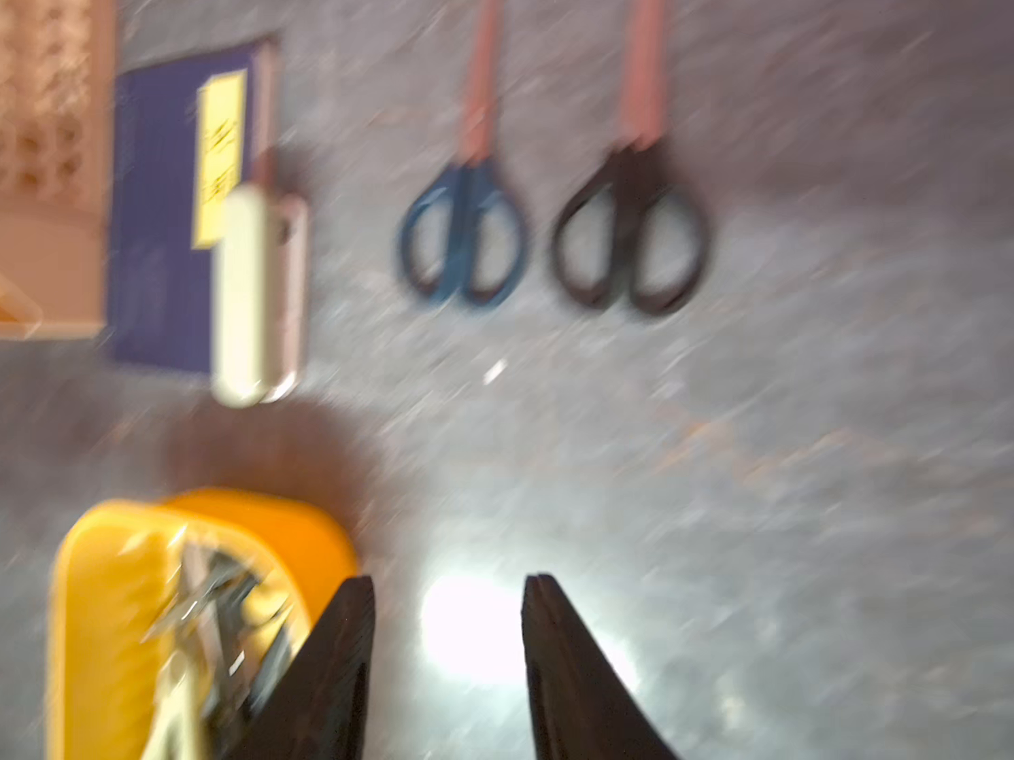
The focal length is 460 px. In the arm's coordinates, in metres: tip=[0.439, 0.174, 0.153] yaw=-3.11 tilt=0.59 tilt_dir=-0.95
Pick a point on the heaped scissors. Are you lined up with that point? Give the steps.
Heaped scissors: at (642, 186)
Spot straight below the gripper: (544, 464)
Error right in the image ≈ 0.045 m
Error up in the image ≈ 0.121 m
Image right, in the arm's axes = (cos(yaw), sin(yaw)) = (cos(-3.11), sin(-3.11)) = (-1.000, -0.032)
Image up, in the arm's axes = (-sin(yaw), cos(yaw)) = (0.032, -1.000)
Move = error right * image right + error up * image up = 0.045 * (-1.000, -0.032) + 0.121 * (0.032, -1.000) = (-0.041, -0.122) m
New position = tip + move = (0.439, 0.174) + (-0.041, -0.122) = (0.398, 0.052) m
Length of the move = sqrt((-0.041)^2 + (-0.122)^2) = 0.129 m
Lined up (within 0.02 m)? 0.129 >= 0.02, so no
